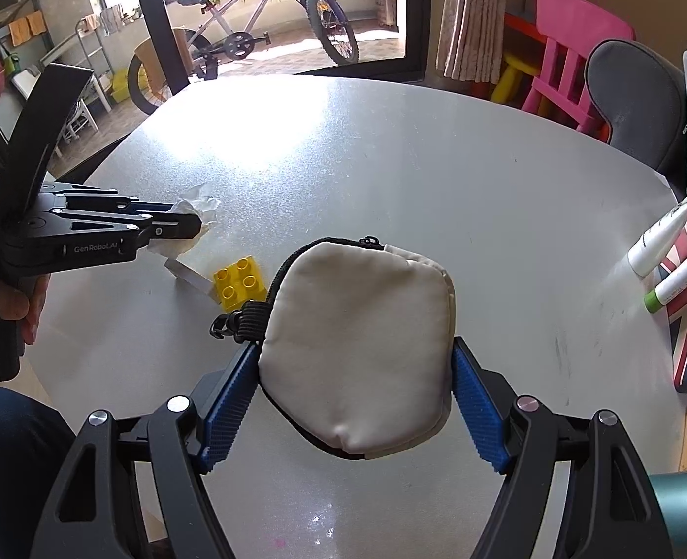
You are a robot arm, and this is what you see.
Looking through the camera, the spot at pixel (255, 108) is about 35.5 centimetres away.
Seen from the camera, the spot at pixel (511, 354) lies at a depth of 17.1 centimetres.
The spot at pixel (152, 326) has a depth from the camera of 20.4 centimetres.
A string stretched from the spot at pixel (369, 158) to the spot at pixel (344, 370) would measure 22.6 centimetres.
In camera coordinates, the spot at pixel (256, 56) has a depth of 162.4 centimetres.
